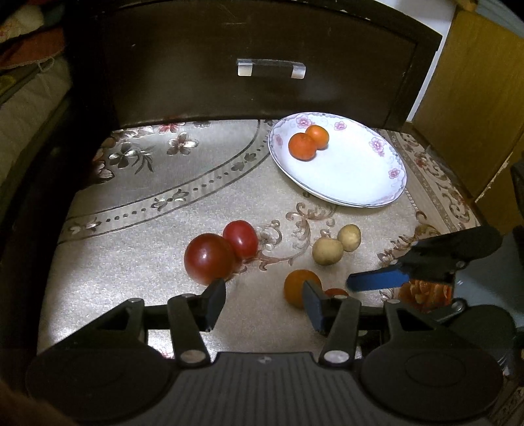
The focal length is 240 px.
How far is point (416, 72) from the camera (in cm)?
28.0
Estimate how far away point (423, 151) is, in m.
0.368
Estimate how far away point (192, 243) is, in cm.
18.0
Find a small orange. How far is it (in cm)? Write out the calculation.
Location: (293, 283)
Edges: (287, 300), (313, 272)
Span in pixels = √((313 − 287)² + (300 − 272)²) = 38 px
True span ≈ 3.1 cm
Depth = focal length × true span ÷ span in pixels = 240 × 3.1 ÷ 38 = 19.6 cm
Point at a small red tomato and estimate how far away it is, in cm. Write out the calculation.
Location: (239, 232)
Edges: (231, 222), (254, 256)
Span in pixels = √((254 − 231)² + (256 − 222)²) = 41 px
True span ≈ 3.5 cm
Depth = focal length × true span ÷ span in pixels = 240 × 3.5 ÷ 41 = 20.5 cm
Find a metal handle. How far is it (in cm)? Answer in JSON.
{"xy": [248, 67], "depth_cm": 25.5}
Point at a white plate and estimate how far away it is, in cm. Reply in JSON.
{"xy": [359, 170], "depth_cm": 29.8}
